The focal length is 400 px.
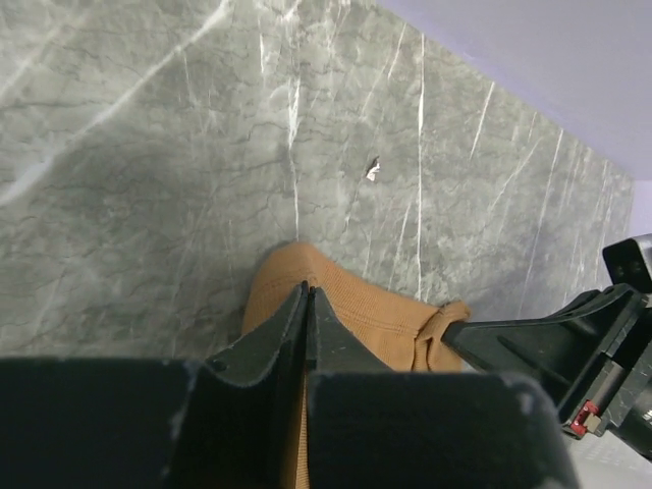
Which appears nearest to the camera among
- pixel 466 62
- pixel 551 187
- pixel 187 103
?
pixel 187 103

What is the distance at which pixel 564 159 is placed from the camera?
417 millimetres

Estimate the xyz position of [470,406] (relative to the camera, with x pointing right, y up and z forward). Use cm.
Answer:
(1.2, -1.3, 3.1)

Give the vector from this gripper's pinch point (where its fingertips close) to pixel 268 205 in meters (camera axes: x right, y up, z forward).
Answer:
(-0.020, 0.037, 0.035)

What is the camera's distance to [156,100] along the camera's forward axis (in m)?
0.148

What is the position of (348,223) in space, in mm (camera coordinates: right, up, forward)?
(13, 13, 220)

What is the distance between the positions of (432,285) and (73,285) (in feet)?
0.709

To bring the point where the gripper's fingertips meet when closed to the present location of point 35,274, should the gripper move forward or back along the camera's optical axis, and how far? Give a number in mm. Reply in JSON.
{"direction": "back", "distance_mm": 20}

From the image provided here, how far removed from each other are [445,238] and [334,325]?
0.201m

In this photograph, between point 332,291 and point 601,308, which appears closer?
point 332,291

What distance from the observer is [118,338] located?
14.8cm

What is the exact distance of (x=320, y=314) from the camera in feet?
0.362

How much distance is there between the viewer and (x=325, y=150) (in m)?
0.203

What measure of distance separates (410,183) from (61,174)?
0.186m

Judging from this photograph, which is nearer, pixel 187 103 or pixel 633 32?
pixel 187 103

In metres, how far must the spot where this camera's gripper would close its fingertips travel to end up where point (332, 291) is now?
0.061

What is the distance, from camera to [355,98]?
0.699 ft

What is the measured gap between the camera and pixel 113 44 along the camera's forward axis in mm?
137

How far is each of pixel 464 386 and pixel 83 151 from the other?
0.145 metres

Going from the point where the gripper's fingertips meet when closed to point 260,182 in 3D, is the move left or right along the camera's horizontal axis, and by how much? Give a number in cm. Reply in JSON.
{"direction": "left", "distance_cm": 2.3}

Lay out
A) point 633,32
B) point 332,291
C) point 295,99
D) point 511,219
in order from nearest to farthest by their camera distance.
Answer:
point 295,99, point 332,291, point 633,32, point 511,219

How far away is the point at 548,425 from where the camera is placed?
31 mm

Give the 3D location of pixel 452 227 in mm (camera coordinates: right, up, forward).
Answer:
(93, 14, 288)

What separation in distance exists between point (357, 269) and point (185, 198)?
0.106 meters

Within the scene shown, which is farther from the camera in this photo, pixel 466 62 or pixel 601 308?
pixel 466 62

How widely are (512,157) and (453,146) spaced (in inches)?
3.66

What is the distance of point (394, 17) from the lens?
8.93 inches
